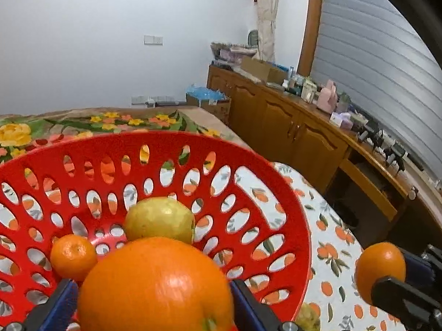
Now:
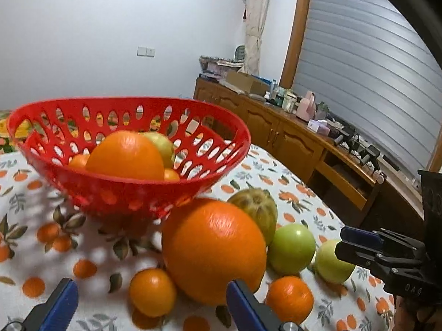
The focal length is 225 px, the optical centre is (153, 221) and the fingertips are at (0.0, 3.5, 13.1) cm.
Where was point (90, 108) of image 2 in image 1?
[74, 157]
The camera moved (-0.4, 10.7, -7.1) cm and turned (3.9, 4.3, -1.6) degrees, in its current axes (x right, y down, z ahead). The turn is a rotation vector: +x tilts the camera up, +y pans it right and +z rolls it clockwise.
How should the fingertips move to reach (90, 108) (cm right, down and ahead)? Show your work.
Same point in image 1: (74, 157)
Lens distortion: too large to triangulate
Depth ≈ 28.0 cm
Right of the camera ≈ -8.9 cm
Down from the camera ≈ -16.0 cm
Offset = (right, down, depth) − fingertips = (-8.9, -16.0, 28.0) − (0.0, 3.5, 13.1) = (-8.9, -19.5, 14.9) cm
Would the fingertips close on that exact spot? no
